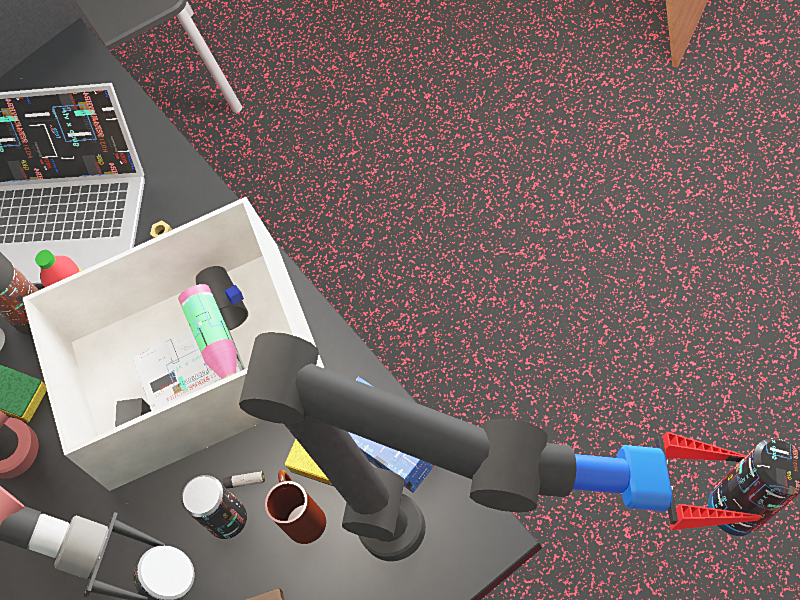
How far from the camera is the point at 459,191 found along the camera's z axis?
350.9cm

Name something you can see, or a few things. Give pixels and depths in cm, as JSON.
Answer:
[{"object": "battery", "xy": [243, 480], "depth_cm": 224.4}, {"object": "can", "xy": [163, 574], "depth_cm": 207.0}]

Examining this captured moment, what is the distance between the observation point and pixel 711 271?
10.692ft

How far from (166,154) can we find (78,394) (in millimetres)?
497

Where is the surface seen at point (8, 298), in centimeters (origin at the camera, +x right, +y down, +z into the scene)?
(-65.5, -0.3, 236.9)

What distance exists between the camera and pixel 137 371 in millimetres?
2317

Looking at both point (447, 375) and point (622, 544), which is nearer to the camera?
point (622, 544)

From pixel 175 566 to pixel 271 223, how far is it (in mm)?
1619

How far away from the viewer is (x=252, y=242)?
2.396m

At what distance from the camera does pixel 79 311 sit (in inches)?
93.85

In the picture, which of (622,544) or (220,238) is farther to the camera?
(622,544)

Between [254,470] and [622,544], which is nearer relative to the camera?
[254,470]

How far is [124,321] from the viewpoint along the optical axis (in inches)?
96.26

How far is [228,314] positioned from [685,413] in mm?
1193

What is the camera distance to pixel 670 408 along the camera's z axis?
123.42 inches

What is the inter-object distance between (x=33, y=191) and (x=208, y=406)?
0.666m

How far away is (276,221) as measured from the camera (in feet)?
11.789

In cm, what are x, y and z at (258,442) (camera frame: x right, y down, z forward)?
(-22.8, 23.0, 228.7)
